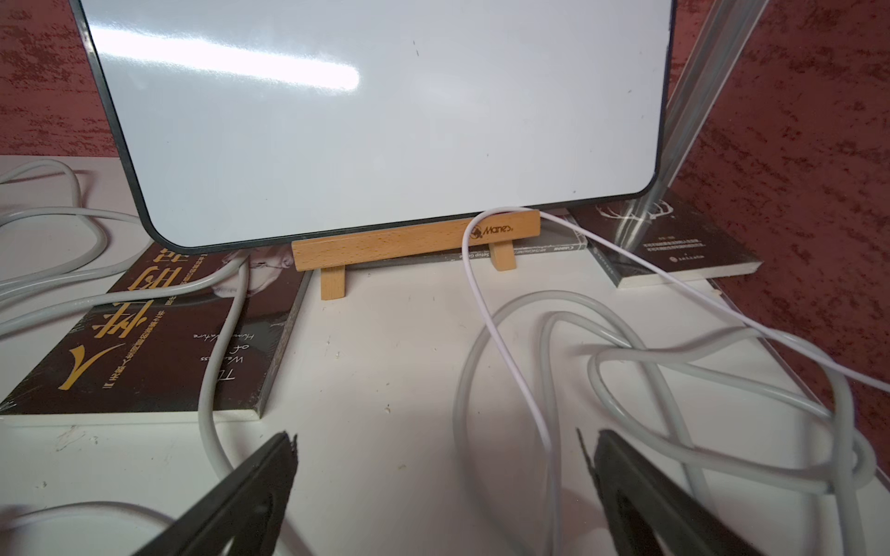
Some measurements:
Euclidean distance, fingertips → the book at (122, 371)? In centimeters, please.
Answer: 22.9
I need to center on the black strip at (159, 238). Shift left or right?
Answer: left
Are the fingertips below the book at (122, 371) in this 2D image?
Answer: yes
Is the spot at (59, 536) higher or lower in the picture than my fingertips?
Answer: lower
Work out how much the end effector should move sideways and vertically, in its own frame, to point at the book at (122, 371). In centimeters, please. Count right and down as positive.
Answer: (-20.4, 5.5)
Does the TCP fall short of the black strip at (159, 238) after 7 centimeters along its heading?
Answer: yes
